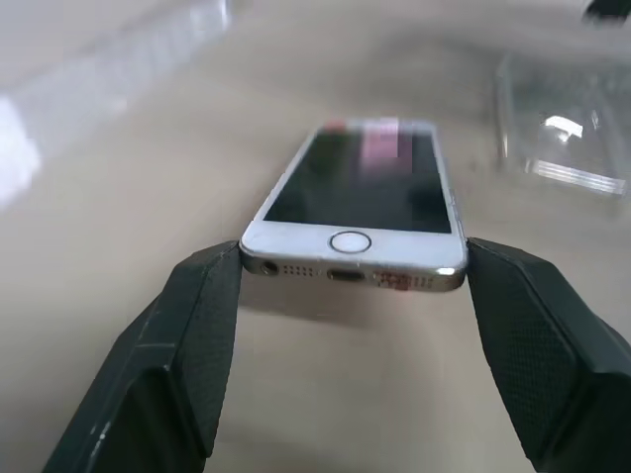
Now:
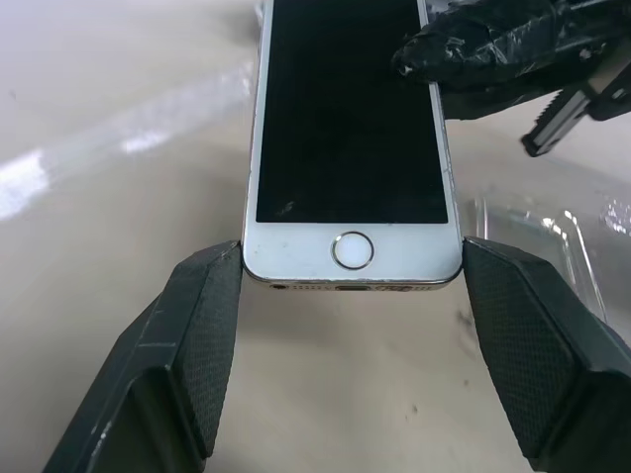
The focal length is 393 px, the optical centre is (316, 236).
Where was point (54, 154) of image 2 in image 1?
[85, 67]
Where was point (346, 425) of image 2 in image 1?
hidden
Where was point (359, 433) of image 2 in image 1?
hidden
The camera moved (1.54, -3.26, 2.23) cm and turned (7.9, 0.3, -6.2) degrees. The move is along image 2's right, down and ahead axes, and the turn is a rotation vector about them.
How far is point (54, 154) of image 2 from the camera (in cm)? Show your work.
Match in image 1: (85, 67)
Lens distortion: small
With the camera's turn undone = (85, 67) rotated by (-7.9, -0.3, 6.2) degrees = (110, 105)
Parallax in x = 110 - 54 = 56 px
Pixels from centre = 110 - 316 = -206 px
Depth = (focal length · move right - pixels from centre · move ahead) / parallax = (393 · 1.54 - (-206) · 2.23) / 56 = (605.22 - (-459.38)) / 56 = 1064.6 / 56 = 19.0 cm
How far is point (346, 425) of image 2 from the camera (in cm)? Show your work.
Match in image 1: hidden, so can't triangulate
Estimated depth ≈ 11.9 cm
